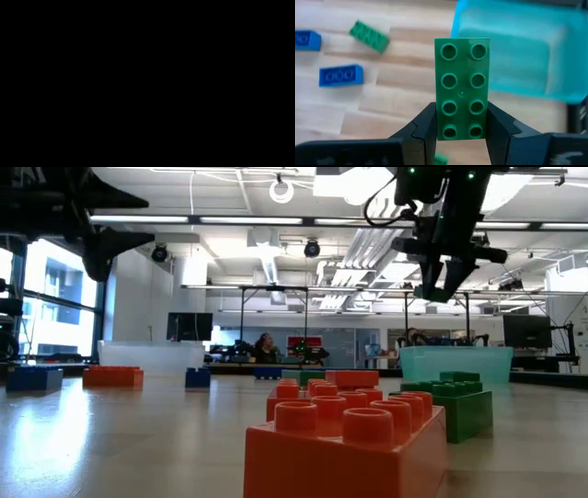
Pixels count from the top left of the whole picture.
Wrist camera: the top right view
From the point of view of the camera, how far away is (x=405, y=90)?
0.863 ft

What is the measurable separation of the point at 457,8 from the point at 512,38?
123mm

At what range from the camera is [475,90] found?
8.7cm

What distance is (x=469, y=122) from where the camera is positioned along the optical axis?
0.090 metres

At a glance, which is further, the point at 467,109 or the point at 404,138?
the point at 467,109

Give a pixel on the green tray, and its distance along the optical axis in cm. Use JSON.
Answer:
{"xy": [519, 60], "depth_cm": 26.7}

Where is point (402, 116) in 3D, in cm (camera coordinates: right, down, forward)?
(-7.2, 5.8, 25.6)

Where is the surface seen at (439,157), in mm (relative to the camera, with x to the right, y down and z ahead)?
(-7, 120, 239)

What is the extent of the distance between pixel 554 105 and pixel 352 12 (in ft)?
1.361

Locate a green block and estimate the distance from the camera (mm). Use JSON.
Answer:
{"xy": [462, 87], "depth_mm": 87}

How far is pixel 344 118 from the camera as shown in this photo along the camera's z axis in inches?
10.13

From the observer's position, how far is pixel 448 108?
0.291 feet

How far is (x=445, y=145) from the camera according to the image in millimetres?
247

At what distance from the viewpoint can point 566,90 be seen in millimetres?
251

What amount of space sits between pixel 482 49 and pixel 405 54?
21.5cm

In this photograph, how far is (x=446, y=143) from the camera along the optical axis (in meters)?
0.247

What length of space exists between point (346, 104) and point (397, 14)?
0.192m

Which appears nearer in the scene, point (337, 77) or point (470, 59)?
point (470, 59)

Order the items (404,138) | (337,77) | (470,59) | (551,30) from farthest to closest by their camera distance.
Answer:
(551,30) > (337,77) > (470,59) > (404,138)
